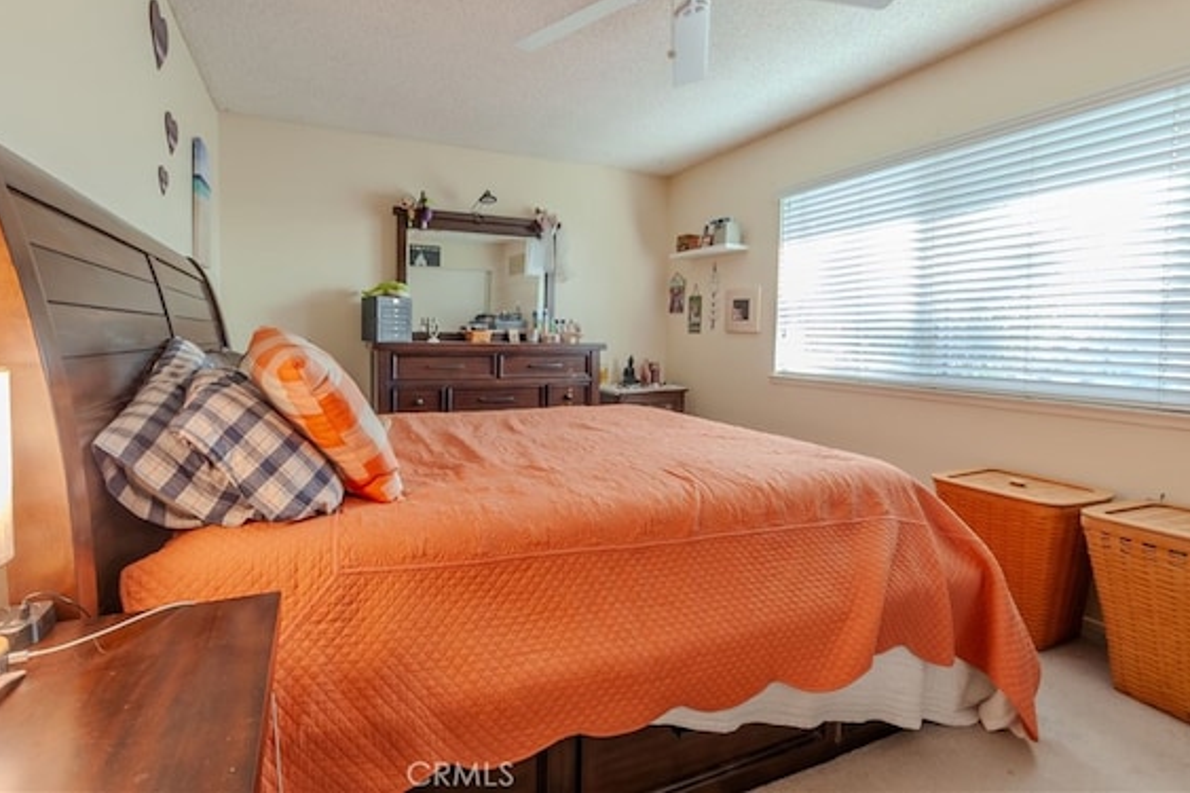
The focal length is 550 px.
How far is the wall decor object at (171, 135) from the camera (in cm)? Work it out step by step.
Endpoints: (168, 110), (173, 154)
Physical span ~ 18.3 cm
Span in pixels = sqrt((173 - 168)**2 + (154 - 110)**2) = 44 px
Distance = focal length * physical span / span in pixels = 550 * 18.3 / 44 = 228.8 cm
